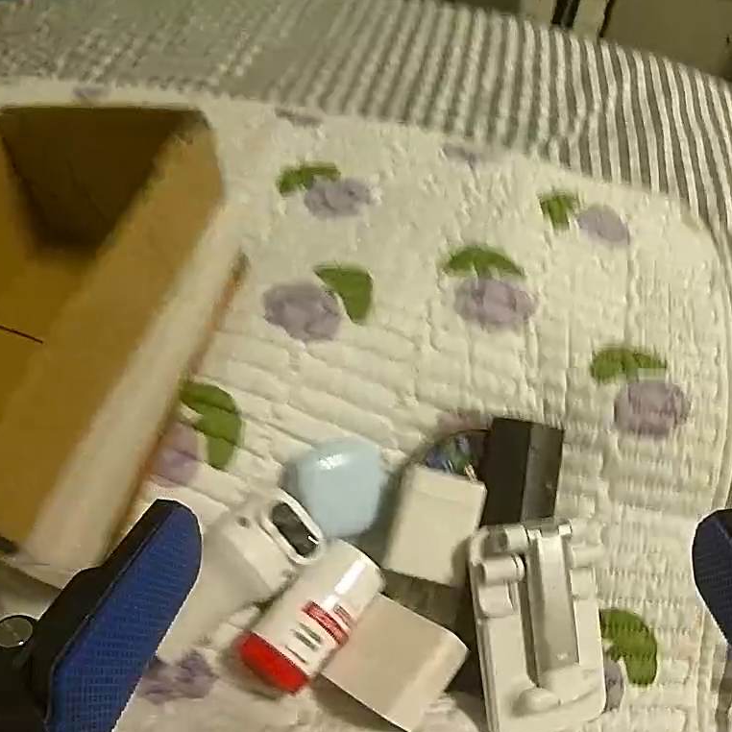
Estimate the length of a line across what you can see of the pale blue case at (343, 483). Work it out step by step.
Physical span: about 5.0 cm
Edge pixels: (314, 447), (374, 521)
Apparent span = sqrt((374 - 314)^2 + (521 - 447)^2) = 95 px
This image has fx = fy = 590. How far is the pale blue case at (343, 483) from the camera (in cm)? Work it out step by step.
Distance = focal length * physical span / apparent span = 590 * 5.0 / 95 = 31.1 cm
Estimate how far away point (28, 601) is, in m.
0.218
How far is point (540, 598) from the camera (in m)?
0.254
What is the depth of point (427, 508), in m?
0.284
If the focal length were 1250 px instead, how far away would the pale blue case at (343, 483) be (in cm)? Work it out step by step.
Distance = focal length * physical span / apparent span = 1250 * 5.0 / 95 = 65.8 cm
